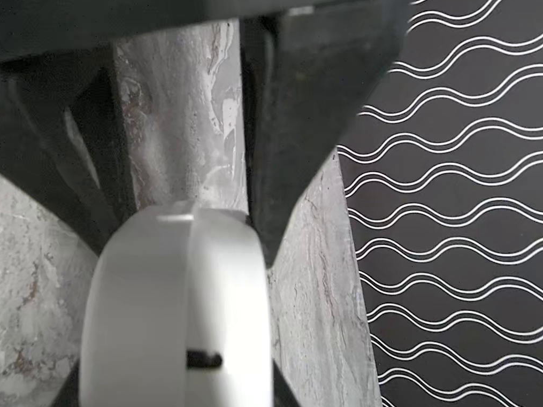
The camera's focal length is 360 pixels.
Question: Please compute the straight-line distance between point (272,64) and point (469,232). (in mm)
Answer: approximately 489 mm

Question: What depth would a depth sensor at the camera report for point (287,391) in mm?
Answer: approximately 86 mm

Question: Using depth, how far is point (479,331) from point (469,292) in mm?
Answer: approximately 47 mm

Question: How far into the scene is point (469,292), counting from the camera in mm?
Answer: approximately 512 mm

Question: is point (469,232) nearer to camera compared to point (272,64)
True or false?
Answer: false

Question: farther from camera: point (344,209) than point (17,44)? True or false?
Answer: true

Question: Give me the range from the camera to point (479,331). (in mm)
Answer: approximately 521 mm

